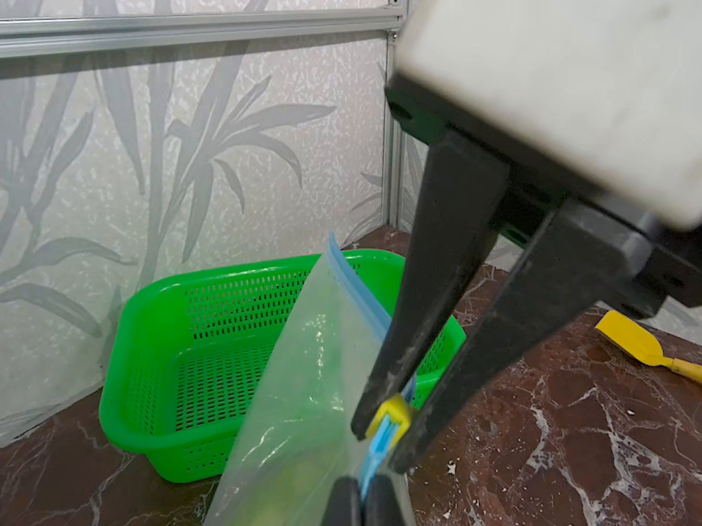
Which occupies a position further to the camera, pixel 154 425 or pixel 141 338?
pixel 141 338

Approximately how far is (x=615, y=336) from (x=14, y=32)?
0.774 m

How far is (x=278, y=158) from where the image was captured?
76.0 cm

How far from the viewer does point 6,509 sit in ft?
1.557

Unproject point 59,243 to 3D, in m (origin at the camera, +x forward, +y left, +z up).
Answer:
(0.552, 0.335, 0.023)

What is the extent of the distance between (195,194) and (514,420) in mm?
507

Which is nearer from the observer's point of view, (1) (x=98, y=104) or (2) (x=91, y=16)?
(2) (x=91, y=16)

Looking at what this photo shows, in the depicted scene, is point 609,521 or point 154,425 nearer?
point 609,521

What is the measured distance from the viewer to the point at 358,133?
89.3 centimetres

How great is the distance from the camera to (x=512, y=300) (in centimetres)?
10.7

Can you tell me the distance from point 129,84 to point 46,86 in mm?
87

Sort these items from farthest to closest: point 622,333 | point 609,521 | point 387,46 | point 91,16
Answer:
point 387,46 → point 622,333 → point 91,16 → point 609,521

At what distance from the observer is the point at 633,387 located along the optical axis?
1.967 feet

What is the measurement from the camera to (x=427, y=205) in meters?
0.114

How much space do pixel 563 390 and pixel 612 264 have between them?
0.565 meters

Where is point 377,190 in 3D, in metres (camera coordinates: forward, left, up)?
(0.991, -0.058, 0.148)

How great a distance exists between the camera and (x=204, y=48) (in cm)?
60.6

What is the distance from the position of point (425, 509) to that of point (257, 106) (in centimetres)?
54.8

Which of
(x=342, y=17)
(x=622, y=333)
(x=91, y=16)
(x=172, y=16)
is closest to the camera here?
(x=91, y=16)

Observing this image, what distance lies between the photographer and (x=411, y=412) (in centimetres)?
12.6

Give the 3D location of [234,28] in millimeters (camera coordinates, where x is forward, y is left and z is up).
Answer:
(589, 148, 284)

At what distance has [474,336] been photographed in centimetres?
11.3

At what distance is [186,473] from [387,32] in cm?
74.9
